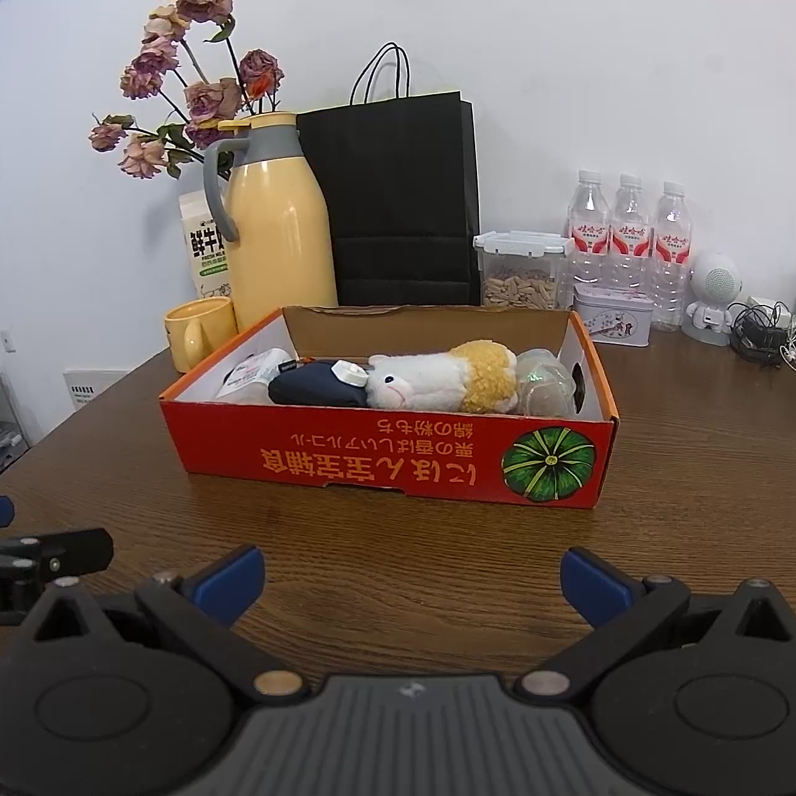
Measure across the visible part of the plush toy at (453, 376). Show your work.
Real size ≈ 11.2 cm
Opposite edges: (369, 376), (515, 376)
Size in the image = 515 − 369 = 146 px
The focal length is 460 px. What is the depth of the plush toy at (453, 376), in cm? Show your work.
Distance = focal length × real size / size in the image = 460 × 11.2 / 146 = 35.3 cm
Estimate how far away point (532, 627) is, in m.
0.22
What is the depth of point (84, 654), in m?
0.05
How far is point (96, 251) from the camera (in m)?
0.84
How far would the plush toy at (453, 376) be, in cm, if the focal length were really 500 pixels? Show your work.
Distance = focal length × real size / size in the image = 500 × 11.2 / 146 = 38.4 cm
